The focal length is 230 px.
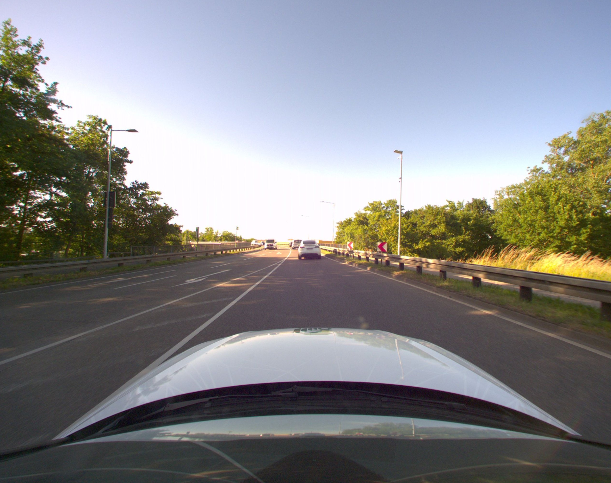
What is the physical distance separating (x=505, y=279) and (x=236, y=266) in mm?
13223

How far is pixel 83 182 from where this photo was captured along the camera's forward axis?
37.9 ft

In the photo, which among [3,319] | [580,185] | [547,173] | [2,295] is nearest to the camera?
[3,319]

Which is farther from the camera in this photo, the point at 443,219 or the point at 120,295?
the point at 443,219

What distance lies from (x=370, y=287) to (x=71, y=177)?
1434cm

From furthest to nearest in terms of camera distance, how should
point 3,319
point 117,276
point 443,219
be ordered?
point 443,219 > point 117,276 > point 3,319

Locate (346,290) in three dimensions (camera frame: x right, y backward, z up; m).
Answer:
(1.26, -7.14, -1.48)

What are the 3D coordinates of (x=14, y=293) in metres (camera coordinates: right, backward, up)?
(-9.75, -8.01, -1.73)

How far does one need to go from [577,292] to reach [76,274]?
16.7 m

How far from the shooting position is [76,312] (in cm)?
550

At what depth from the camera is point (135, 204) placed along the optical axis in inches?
737

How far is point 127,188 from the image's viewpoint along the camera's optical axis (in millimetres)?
17575

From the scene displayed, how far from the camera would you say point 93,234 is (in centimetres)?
1614

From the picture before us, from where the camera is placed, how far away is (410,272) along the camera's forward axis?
31.1ft

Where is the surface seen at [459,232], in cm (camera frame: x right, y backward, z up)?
(2340, -3487, 141)

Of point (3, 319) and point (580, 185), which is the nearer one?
point (3, 319)

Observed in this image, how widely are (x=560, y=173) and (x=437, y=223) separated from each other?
94.7 feet

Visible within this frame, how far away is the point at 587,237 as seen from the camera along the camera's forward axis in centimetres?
3112

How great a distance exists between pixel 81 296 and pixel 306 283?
7066mm

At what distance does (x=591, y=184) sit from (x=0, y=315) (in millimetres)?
58751

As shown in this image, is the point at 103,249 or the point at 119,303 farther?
the point at 103,249

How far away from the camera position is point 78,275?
1083cm

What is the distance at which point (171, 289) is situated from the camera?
784 centimetres
